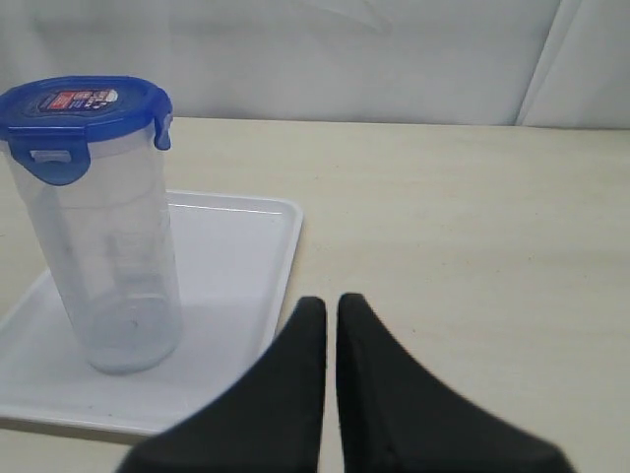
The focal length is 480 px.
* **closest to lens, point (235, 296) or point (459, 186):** point (235, 296)
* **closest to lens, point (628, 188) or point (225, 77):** point (628, 188)
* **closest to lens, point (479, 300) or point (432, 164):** point (479, 300)
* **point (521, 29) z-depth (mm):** 594
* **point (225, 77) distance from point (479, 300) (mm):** 451
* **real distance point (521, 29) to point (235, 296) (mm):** 474
